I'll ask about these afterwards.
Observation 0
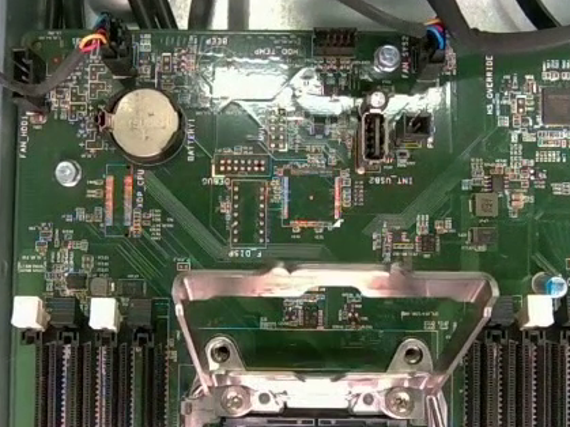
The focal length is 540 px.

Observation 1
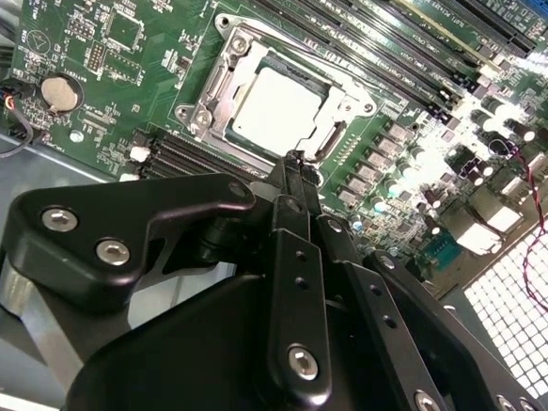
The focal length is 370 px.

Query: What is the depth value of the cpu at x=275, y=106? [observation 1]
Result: 20.9 cm
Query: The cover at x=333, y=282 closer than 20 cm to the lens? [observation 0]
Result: yes
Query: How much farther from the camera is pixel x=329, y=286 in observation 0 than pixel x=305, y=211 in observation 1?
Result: 3.4 cm
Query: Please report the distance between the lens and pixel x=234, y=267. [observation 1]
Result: 11.4 cm
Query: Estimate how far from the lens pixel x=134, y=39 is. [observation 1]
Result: 19.7 cm
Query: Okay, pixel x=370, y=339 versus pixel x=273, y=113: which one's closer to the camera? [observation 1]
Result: pixel x=370, y=339
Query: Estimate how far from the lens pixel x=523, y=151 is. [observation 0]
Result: 16.1 cm
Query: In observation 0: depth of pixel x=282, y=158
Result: 16.1 cm
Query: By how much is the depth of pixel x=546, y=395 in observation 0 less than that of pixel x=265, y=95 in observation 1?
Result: 5.6 cm
